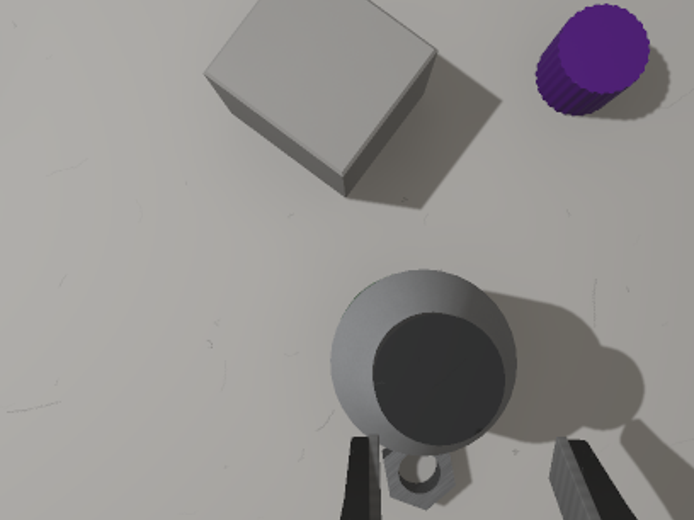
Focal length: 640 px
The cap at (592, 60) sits 23.5cm from the camera.
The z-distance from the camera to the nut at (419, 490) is 24.8cm.
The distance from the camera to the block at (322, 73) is 21.5cm.
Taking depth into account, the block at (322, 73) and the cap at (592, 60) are 10.0cm apart.
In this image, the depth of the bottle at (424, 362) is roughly 14.5cm.
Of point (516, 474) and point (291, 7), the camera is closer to point (291, 7).
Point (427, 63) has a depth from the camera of 21.6cm.
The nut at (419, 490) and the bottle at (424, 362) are 12.3cm apart.
